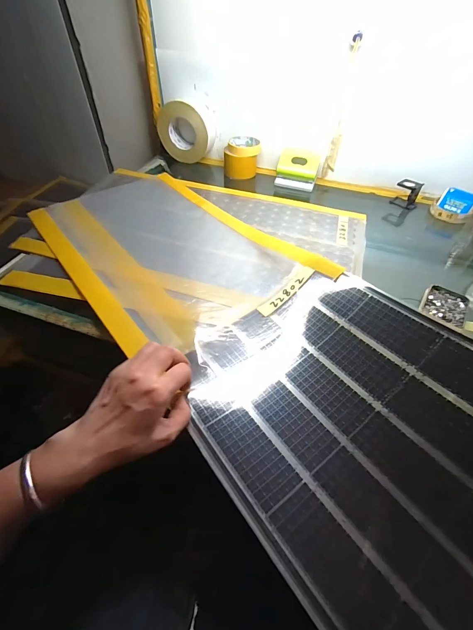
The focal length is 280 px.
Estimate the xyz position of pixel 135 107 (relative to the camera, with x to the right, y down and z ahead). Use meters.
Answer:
(-0.304, -0.628, 0.850)

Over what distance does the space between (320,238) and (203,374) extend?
0.394 meters

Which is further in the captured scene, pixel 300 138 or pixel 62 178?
pixel 62 178

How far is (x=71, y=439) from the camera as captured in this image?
9.55 inches

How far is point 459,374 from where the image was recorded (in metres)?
0.309

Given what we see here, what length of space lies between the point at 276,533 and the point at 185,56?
98.2 cm

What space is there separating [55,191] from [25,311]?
0.873 m

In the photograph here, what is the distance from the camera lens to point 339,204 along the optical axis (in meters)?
0.793

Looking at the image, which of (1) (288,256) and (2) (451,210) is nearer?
(1) (288,256)

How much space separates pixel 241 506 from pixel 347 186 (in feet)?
2.573

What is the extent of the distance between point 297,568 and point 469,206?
773mm

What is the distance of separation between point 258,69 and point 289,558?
3.256ft

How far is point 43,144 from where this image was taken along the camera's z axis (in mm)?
1089

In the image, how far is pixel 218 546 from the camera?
1.108ft

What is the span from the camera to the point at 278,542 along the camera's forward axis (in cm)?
23.5

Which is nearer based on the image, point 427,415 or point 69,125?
point 427,415

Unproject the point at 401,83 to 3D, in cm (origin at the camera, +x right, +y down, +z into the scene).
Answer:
(40.7, -57.2, 69.4)

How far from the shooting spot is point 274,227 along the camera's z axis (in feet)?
1.959

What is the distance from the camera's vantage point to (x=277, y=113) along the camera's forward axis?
772 mm

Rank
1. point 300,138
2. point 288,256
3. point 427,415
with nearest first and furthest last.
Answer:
1. point 427,415
2. point 288,256
3. point 300,138

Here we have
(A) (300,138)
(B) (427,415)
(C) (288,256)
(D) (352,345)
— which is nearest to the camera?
(B) (427,415)

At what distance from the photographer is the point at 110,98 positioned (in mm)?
861

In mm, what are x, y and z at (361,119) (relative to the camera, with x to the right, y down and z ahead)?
(334, -523, 754)
